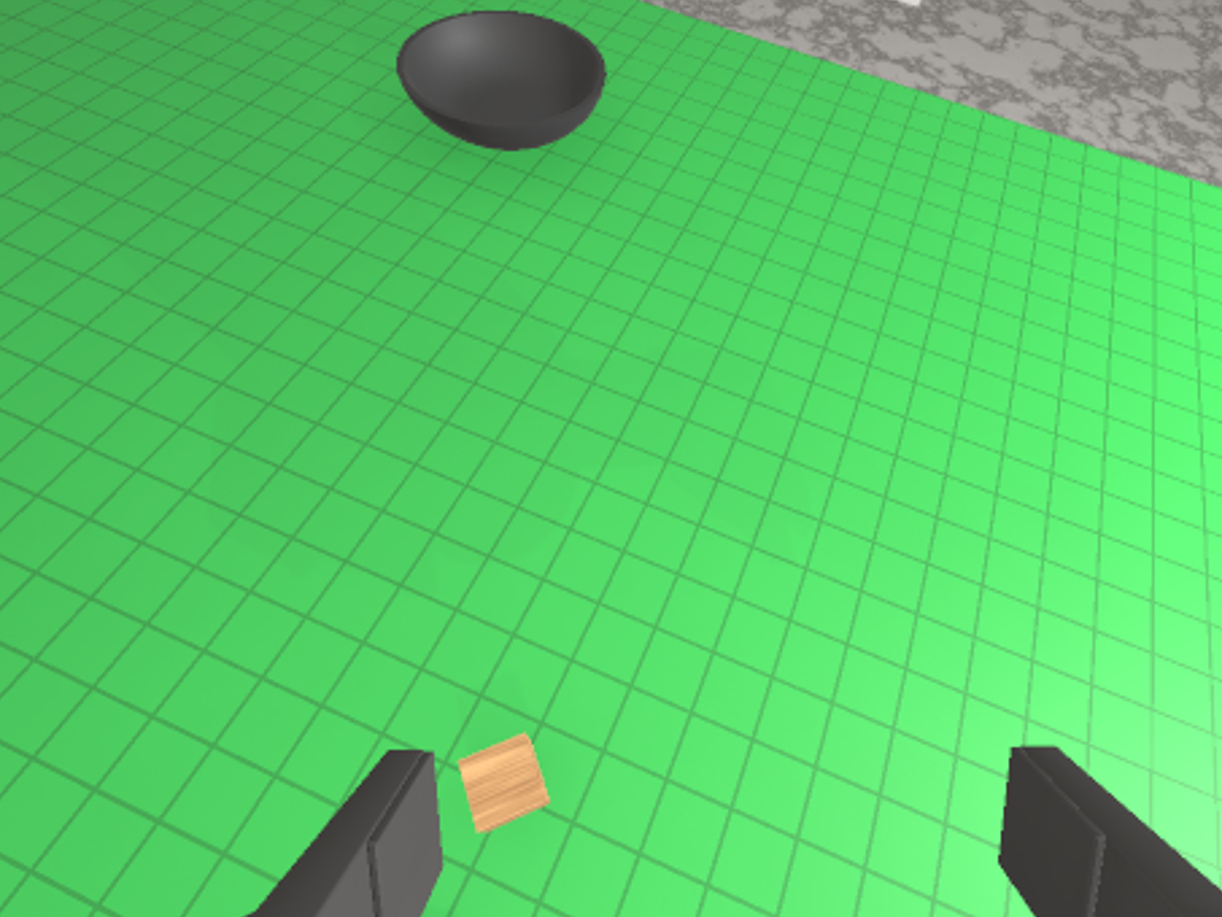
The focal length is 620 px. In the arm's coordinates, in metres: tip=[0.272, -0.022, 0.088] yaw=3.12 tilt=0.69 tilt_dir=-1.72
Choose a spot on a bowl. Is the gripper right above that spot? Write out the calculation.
Bowl: at (503, 76)
Spot straight below the gripper: (675, 813)
Error right in the picture ~ -0.085 m
Error up in the picture ~ 0.345 m
Picture right, in the arm's axes = (cos(yaw), sin(yaw)) = (cos(3.12), sin(3.12)) = (-1.000, 0.022)
Picture up, in the arm's axes = (-sin(yaw), cos(yaw)) = (-0.022, -1.000)
Move = error right * picture right + error up * picture up = -0.085 * (-1.000, 0.022) + 0.345 * (-0.022, -1.000) = (0.077, -0.347) m
Target = tip + move = (0.272, -0.022) + (0.077, -0.347) = (0.349, -0.369) m
Length of the move = sqrt(0.077**2 + (-0.347)**2) = 0.355 m
Lined up (within 0.02 m)? 0.355 >= 0.02, so no
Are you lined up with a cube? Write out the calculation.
Cube: at (503, 783)
Spot straight below the gripper: (675, 813)
Error right in the picture ~ -0.046 m
Error up in the picture ~ 0.007 m
Picture right, in the arm's axes = (cos(yaw), sin(yaw)) = (cos(3.12), sin(3.12)) = (-1.000, 0.022)
Picture up, in the arm's axes = (-sin(yaw), cos(yaw)) = (-0.022, -1.000)
Move = error right * picture right + error up * picture up = -0.046 * (-1.000, 0.022) + 0.007 * (-0.022, -1.000) = (0.046, -0.008) m
Target = tip + move = (0.272, -0.022) + (0.046, -0.008) = (0.318, -0.030) m
Length of the move = sqrt(0.046**2 + (-0.008)**2) = 0.047 m
Lined up (within 0.02 m)? 0.047 >= 0.02, so no
